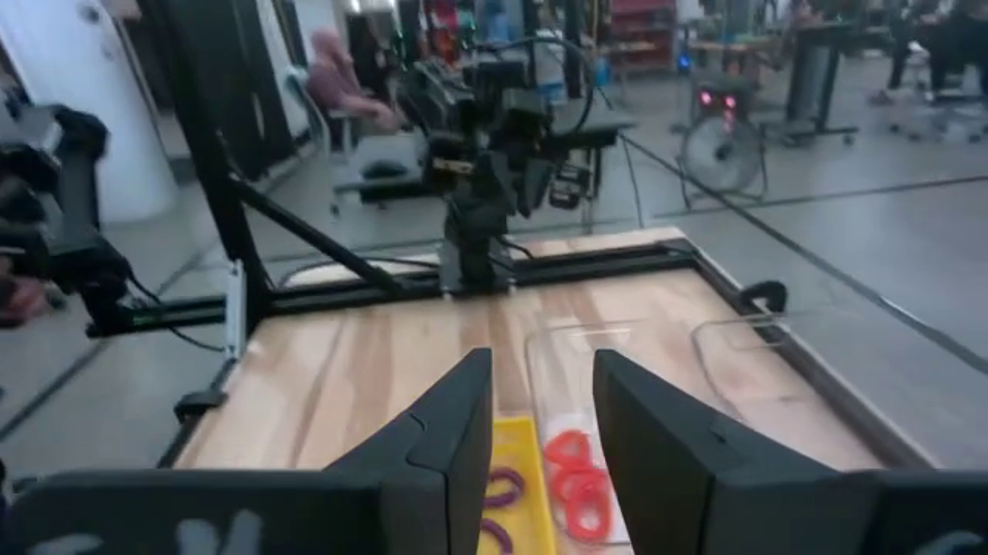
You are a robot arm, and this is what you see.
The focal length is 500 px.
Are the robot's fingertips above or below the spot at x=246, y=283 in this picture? below
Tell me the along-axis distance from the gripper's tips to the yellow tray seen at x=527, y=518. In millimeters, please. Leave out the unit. 249
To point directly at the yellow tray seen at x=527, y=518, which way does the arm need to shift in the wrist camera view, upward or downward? down
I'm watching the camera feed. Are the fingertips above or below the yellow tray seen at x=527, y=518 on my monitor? above
